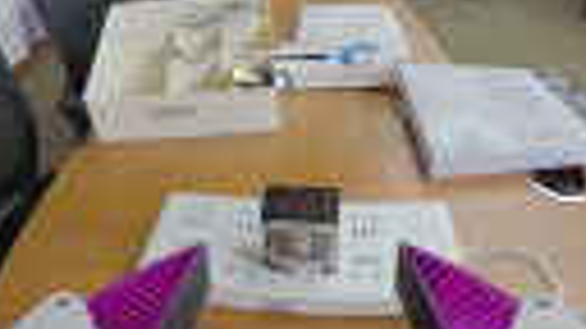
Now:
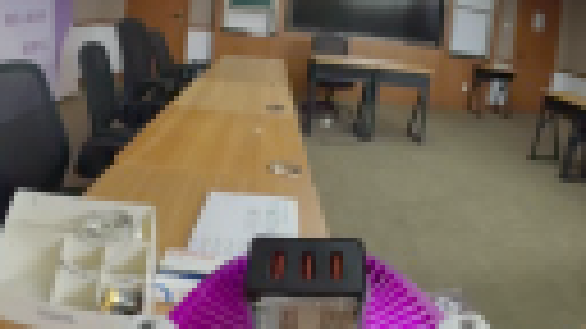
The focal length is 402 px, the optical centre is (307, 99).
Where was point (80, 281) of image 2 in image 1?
[197, 68]
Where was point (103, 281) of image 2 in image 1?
[224, 63]
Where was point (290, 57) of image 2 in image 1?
out of view
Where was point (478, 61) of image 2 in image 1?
out of view
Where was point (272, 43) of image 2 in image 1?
out of view
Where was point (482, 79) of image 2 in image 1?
out of view
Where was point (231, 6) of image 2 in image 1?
out of view
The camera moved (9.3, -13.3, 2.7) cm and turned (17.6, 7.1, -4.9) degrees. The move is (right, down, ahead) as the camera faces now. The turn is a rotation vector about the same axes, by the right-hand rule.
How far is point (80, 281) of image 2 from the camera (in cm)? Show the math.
Same point in image 1: (197, 68)
Lens distortion: too large to triangulate
Depth by eye ≈ 38.0 cm
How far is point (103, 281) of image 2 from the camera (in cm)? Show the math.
Same point in image 1: (224, 63)
Lens distortion: too large to triangulate
Depth by eye ≈ 38.5 cm
